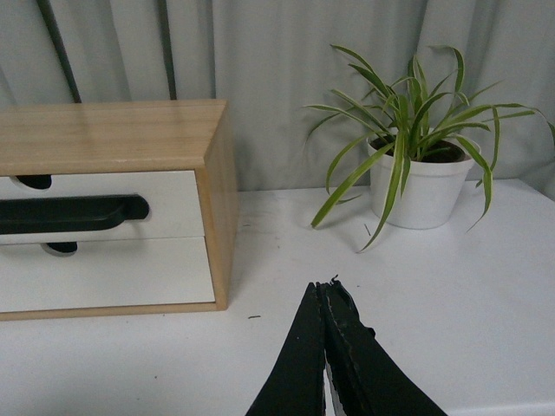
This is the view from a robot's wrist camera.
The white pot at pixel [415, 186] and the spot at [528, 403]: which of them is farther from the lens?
white pot at pixel [415, 186]
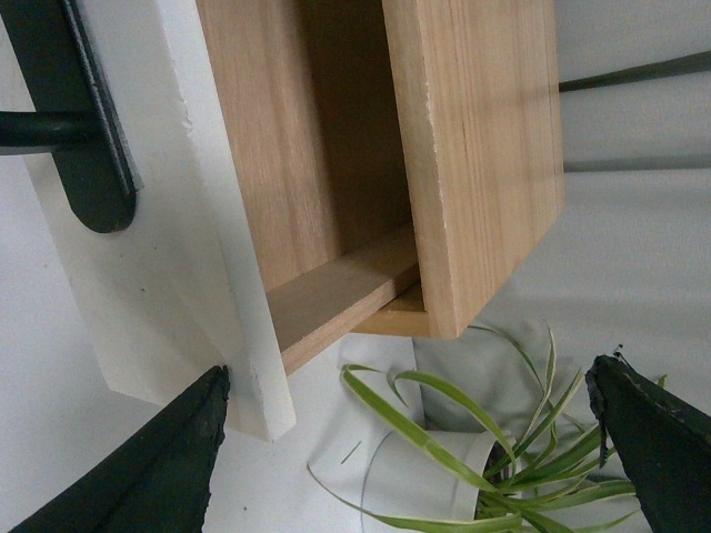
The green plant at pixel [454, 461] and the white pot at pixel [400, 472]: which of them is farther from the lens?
white pot
